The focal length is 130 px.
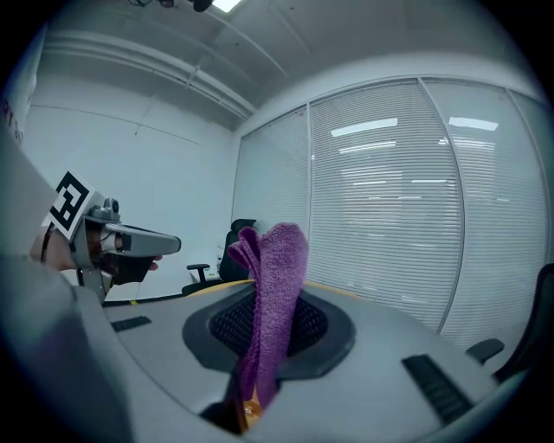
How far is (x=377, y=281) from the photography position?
0.69 metres

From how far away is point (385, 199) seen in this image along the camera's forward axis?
717mm

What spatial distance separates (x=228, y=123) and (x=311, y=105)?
1575 millimetres

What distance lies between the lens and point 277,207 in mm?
1331

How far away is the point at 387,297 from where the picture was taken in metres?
0.63

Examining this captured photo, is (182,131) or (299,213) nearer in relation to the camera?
(299,213)

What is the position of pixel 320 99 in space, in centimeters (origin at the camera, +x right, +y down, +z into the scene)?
(45.8, -122.5, 103.0)

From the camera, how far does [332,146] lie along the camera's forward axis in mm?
976

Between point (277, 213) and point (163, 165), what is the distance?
1.59 metres

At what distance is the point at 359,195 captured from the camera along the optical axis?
2.737 ft

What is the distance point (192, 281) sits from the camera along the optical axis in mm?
1577

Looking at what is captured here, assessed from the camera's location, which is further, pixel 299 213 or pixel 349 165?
pixel 299 213

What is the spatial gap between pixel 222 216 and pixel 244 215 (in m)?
0.49

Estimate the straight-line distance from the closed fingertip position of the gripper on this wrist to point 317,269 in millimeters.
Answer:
1024

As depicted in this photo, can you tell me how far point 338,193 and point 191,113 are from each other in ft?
7.71

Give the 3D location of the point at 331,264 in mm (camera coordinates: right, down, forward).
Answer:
(421, 356, 929)

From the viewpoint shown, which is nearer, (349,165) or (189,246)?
(349,165)

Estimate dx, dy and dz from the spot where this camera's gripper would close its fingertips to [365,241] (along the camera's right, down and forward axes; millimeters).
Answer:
(618, 110, 678)

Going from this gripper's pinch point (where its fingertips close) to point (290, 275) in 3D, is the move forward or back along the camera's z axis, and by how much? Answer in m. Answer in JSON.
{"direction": "back", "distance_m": 0.022}

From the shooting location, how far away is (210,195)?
1.80 m

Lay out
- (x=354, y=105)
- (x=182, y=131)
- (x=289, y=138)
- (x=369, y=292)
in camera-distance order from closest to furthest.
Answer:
(x=369, y=292) < (x=354, y=105) < (x=289, y=138) < (x=182, y=131)

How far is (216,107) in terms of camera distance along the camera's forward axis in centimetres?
178.3

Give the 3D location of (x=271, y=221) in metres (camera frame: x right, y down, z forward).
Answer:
(-0.050, 0.032, 1.370)

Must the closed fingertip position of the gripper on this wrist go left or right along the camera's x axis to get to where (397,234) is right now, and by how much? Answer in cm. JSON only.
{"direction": "right", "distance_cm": 78.1}

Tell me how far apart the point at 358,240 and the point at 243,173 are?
1589mm

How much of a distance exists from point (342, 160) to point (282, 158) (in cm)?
63.6

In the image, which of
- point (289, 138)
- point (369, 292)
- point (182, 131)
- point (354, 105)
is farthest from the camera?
point (182, 131)
